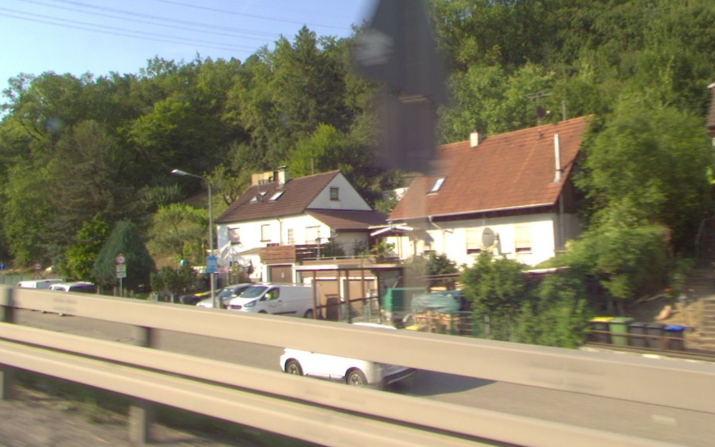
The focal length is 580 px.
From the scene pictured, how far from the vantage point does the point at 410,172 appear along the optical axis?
132 inches

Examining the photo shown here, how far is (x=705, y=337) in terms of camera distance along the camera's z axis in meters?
16.7

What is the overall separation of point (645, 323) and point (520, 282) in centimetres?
404

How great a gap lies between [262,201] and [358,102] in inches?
1208

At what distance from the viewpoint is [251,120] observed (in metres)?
79.9

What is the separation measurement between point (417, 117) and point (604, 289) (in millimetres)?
18323

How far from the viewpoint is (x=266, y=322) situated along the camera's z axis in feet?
103

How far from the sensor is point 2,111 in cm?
8374

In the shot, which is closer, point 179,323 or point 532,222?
point 532,222

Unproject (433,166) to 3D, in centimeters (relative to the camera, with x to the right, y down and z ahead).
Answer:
(46, -33, 352)

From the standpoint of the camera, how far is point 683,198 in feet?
85.1

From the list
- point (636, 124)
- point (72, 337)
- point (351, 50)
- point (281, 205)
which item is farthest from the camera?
point (281, 205)

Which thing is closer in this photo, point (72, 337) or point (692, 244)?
point (692, 244)

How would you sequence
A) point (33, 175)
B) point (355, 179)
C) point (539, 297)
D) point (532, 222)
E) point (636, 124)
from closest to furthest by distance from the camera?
point (539, 297) → point (636, 124) → point (532, 222) → point (355, 179) → point (33, 175)

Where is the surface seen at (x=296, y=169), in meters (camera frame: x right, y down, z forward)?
(-5.51, -4.78, 54.68)

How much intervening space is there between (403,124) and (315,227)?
119 feet

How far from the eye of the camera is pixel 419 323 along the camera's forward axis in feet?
73.7

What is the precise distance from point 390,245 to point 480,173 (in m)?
7.67

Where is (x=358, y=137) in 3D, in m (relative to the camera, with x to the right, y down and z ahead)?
(0.20, -8.11, 56.92)

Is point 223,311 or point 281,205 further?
point 281,205

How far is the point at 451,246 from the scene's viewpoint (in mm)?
30644

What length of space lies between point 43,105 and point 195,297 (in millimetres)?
60790

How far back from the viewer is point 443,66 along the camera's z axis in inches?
145
